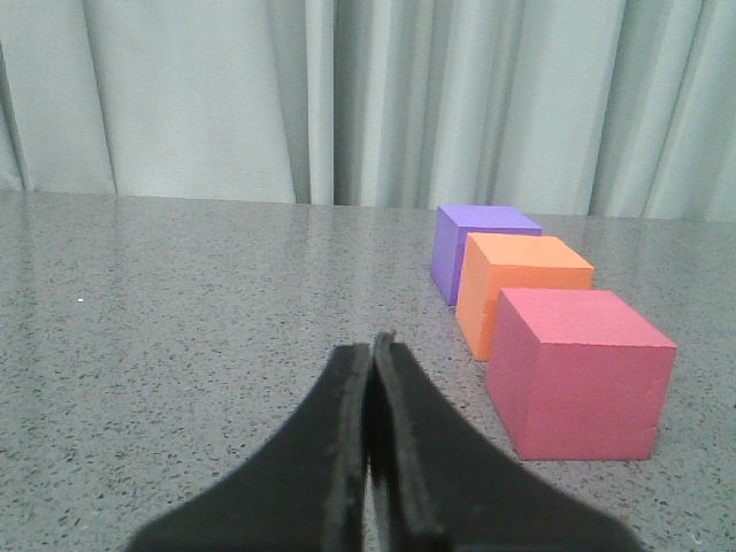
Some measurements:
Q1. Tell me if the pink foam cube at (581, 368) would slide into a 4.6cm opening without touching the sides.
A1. No.

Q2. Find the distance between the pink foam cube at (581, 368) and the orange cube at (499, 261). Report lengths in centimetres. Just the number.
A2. 9.0

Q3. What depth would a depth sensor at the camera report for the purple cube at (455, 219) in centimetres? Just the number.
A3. 40.6

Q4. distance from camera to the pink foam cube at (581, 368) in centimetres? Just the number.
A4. 23.8

